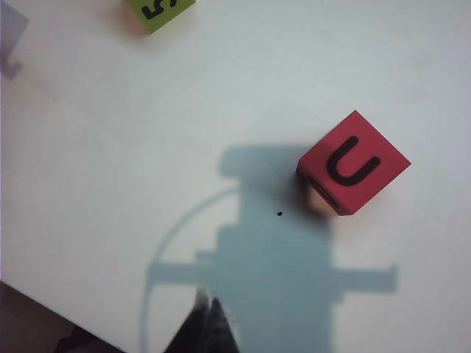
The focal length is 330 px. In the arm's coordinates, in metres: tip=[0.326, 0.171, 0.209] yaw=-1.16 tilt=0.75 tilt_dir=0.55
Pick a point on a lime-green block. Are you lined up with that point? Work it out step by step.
Lime-green block: at (154, 12)
Where the gripper would land, going straight down: (257, 263)
Gap right in the picture ~ -0.088 m
Gap up in the picture ~ 0.208 m
Picture right, in the arm's axes = (cos(yaw), sin(yaw)) = (cos(-1.16), sin(-1.16)) = (0.399, -0.917)
Picture up, in the arm's axes = (-sin(yaw), cos(yaw)) = (0.917, 0.399)
Move = gap right * picture right + gap up * picture up = -0.088 * (0.399, -0.917) + 0.208 * (0.917, 0.399) = (0.156, 0.164) m
New position = tip + move = (0.326, 0.171) + (0.156, 0.164) = (0.482, 0.335) m
Length of the move = sqrt(0.156**2 + 0.164**2) = 0.226 m
Lined up (within 0.02 m)? 0.226 >= 0.02, so no
